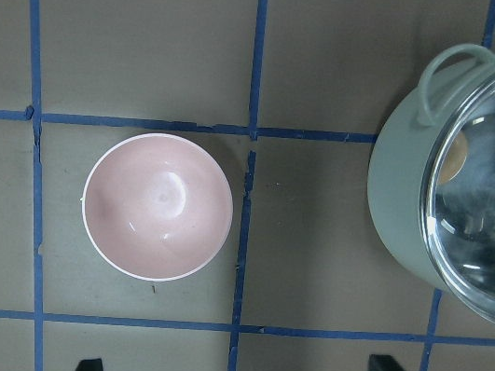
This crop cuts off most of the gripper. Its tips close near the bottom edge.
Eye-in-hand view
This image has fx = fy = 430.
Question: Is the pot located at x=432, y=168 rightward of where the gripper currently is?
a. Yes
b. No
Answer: a.

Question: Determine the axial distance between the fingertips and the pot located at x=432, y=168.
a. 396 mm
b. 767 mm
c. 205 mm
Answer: c.

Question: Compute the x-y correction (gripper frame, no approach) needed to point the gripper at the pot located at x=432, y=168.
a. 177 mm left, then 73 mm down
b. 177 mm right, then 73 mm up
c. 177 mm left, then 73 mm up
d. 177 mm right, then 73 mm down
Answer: b.

